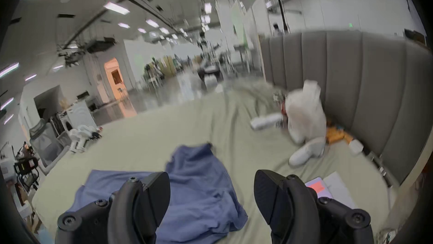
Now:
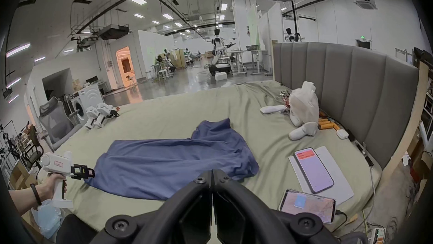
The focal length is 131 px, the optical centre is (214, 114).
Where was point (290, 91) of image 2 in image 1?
[285, 92]
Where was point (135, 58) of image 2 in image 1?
[123, 69]
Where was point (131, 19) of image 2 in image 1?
[117, 29]
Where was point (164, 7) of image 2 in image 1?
[148, 14]
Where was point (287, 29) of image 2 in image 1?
[274, 25]
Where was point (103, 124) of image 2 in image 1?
[86, 147]
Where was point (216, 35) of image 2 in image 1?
[202, 38]
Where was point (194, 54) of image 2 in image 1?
[183, 60]
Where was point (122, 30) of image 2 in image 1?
[108, 41]
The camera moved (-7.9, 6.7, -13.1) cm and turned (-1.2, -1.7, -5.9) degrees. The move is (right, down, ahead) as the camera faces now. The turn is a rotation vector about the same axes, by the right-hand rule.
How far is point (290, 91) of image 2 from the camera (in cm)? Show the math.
Match in image 1: (285, 92)
Lens distortion: too large to triangulate
Depth ~ 81.4 cm
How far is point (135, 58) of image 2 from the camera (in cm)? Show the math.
Match in image 1: (123, 69)
Lens distortion: too large to triangulate
Depth ~ 589.6 cm
